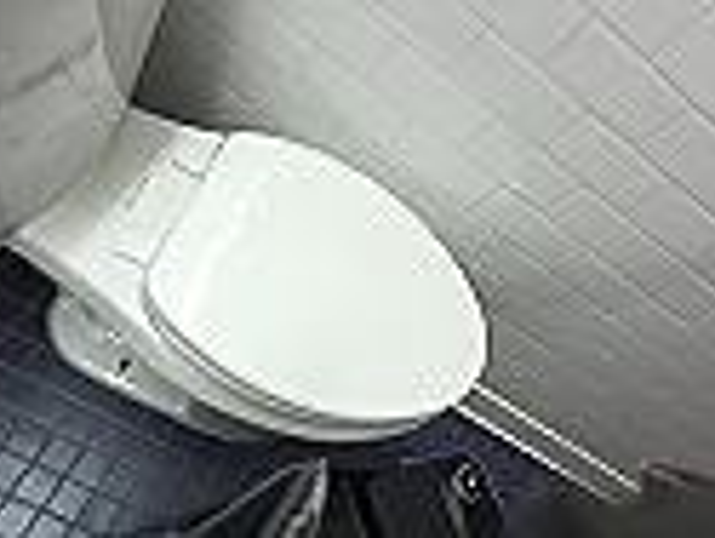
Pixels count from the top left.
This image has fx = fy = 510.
Ranking pixel [174, 88] and pixel [363, 237] by distance from the camera, which comes out farther? Answer: pixel [174, 88]
How far is pixel [277, 346] from where the picture was taken, in mm? Answer: 555
How far back from the lens is pixel [677, 460], in mm? Answer: 1050
Please tell me the depth of pixel [60, 197] as seen from the camera. Give it in mm. Answer: 555
Depth estimate for pixel [414, 94], please. Give it in mm. Answer: 652
Work out how far pixel [117, 145] is from pixel [414, 94]. Give it in mm. Answer: 365
